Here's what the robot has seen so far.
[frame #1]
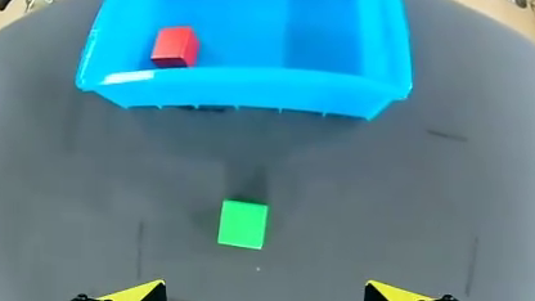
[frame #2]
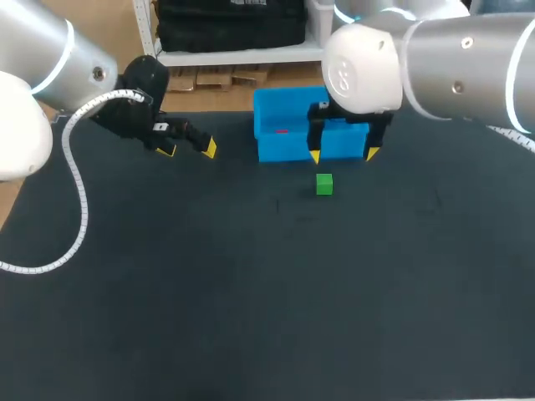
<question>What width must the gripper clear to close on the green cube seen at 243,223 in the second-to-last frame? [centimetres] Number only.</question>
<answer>3.1</answer>
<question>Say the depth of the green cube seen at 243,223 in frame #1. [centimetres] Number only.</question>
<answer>17.9</answer>
